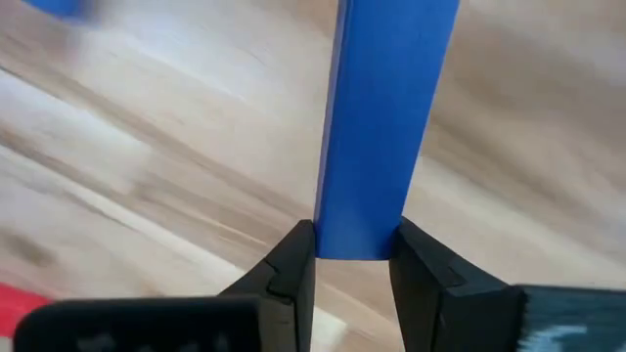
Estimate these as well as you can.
Q1. How far back from the lens is the blue-purple bar block at pixel column 385, row 116? Answer in a sentence.
A1. From where the picture was taken, the blue-purple bar block at pixel column 385, row 116 is about 7.7 centimeters away.

Q2. How far away from the viewer does the surface at column 286, row 288 sit? Answer in a sentence.
A2. The depth of the surface at column 286, row 288 is 6.2 centimeters.

Q3. Compute the depth of the surface at column 470, row 141 in camera coordinates. Answer in a sentence.
A3. From where the picture was taken, the surface at column 470, row 141 is about 14.5 centimeters away.

Q4. how much farther is the surface at column 375, row 268 compared to the surface at column 520, row 111
Answer in a sentence.
A4. Along the optical axis, the surface at column 375, row 268 is offset behind the surface at column 520, row 111 by 3.2 centimeters.

Q5. Between the blue-purple bar block at pixel column 385, row 116 and the surface at column 303, row 67, how far is it? Answer in a sentence.
A5. The actual distance between the surface at column 303, row 67 and the blue-purple bar block at pixel column 385, row 116 is close to 8.3 centimeters.

